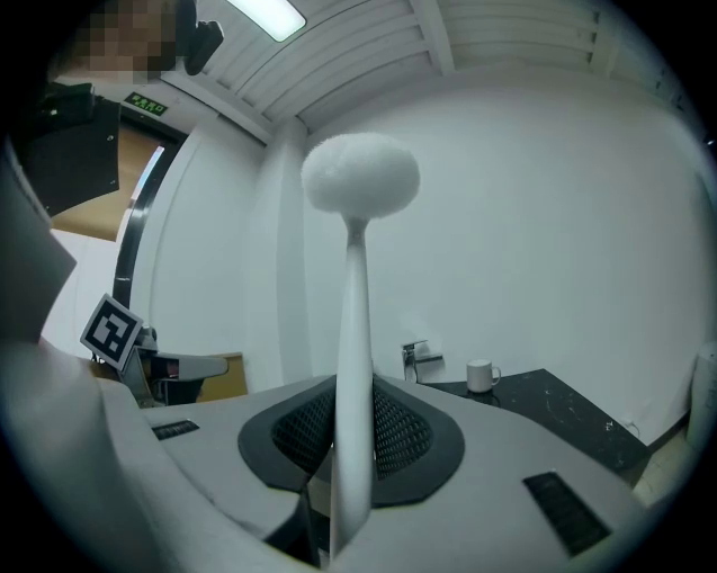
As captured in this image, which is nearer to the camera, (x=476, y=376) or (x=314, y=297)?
(x=476, y=376)

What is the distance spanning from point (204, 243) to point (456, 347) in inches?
56.51

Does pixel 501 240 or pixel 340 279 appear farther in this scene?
pixel 340 279

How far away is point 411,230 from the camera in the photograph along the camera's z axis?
0.74 meters

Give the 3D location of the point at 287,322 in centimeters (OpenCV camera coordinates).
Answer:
(-37.8, 19.3, 85.9)

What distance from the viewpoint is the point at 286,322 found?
0.85 metres

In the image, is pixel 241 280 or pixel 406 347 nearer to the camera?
pixel 406 347

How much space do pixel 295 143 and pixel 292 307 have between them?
1.28 m

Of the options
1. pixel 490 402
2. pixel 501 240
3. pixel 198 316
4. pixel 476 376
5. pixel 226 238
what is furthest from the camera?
pixel 226 238

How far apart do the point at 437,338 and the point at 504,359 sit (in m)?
0.29

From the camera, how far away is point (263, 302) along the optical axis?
0.87 meters

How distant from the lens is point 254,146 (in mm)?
1093

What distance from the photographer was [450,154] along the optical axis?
0.68 meters

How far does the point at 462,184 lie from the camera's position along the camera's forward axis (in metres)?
0.65

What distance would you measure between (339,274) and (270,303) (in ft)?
1.32

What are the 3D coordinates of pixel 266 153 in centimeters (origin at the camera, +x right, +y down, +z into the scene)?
(-79.1, -114.5, 113.3)

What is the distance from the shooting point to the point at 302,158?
1.12m

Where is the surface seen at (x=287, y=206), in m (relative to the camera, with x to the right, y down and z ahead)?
(-0.445, -0.503, 0.965)

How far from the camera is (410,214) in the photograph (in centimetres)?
75.4

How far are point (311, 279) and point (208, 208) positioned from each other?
0.84 m

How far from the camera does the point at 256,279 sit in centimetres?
92.8

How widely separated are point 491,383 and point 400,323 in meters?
0.42

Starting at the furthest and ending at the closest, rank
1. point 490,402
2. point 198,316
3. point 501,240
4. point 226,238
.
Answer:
point 226,238 > point 198,316 > point 501,240 > point 490,402
